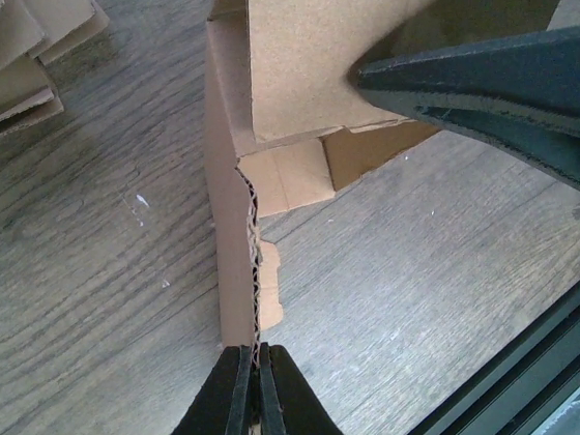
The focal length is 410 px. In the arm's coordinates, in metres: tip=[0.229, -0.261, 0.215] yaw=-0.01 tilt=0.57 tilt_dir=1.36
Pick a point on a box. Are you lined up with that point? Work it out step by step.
Box: pixel (291, 134)
Where the gripper would land: (221, 307)
Offset right in the image ≈ 0.011 m
Offset up in the image ≈ 0.061 m
Image right, in the arm's axes = (cos(yaw), sin(yaw)) = (cos(-0.01), sin(-0.01)) = (1.000, -0.010)
Image up, in the arm's axes = (-sin(yaw), cos(yaw)) = (0.010, 1.000)
Move = offset right × image right + offset up × image up = 0.011 × (1.000, -0.010) + 0.061 × (0.010, 1.000) = (0.012, 0.061) m
Target = tip + move = (0.229, -0.261) + (0.012, 0.061) = (0.241, -0.200) m
Distance to move = √(0.012² + 0.061²) = 0.062 m
Lined up (within 0.02 m)? 0.062 ≥ 0.02, so no
